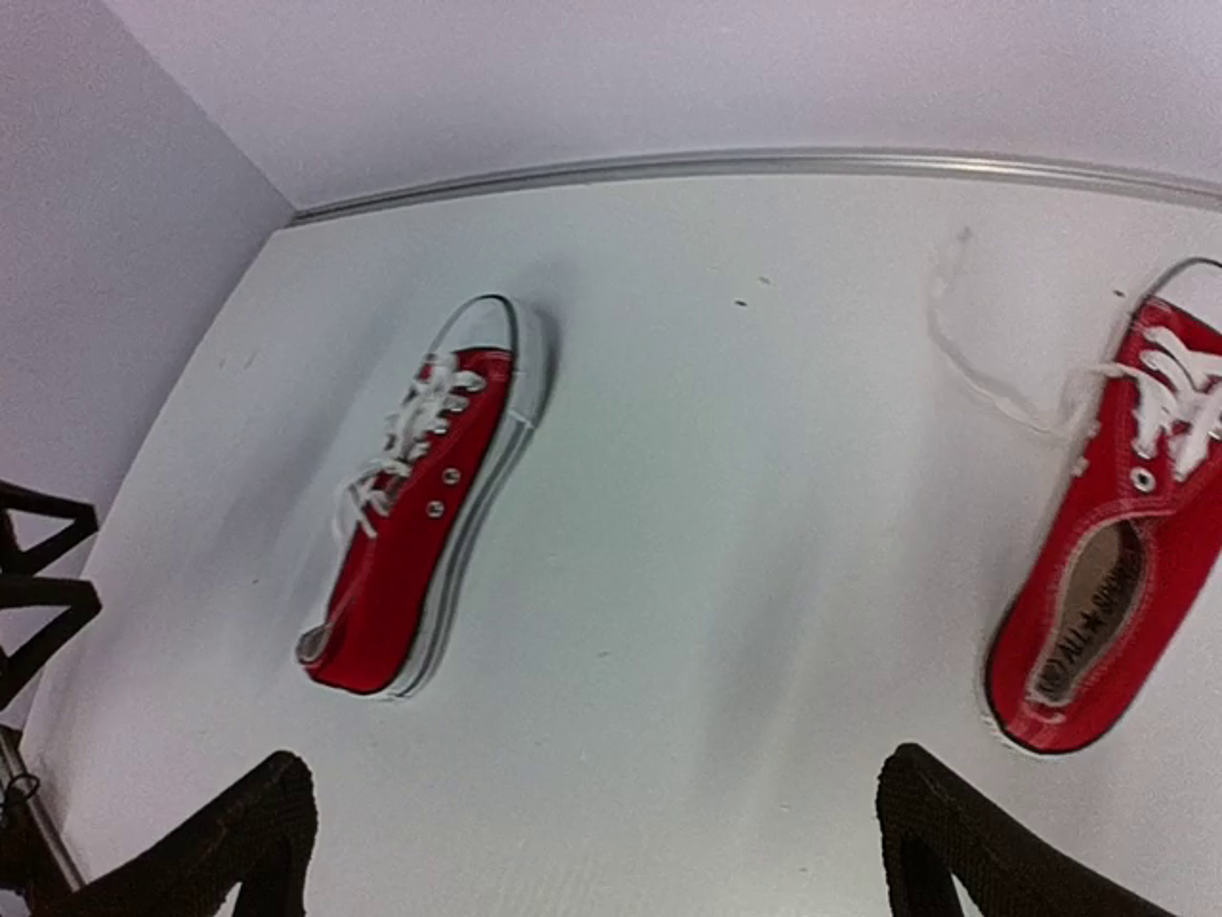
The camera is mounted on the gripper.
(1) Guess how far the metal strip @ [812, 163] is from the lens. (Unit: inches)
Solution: Depth: 15.7in.
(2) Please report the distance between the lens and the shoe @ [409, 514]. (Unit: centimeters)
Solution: Roughly 32.3cm.
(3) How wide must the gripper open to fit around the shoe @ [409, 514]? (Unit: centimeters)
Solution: 7.2cm or so.
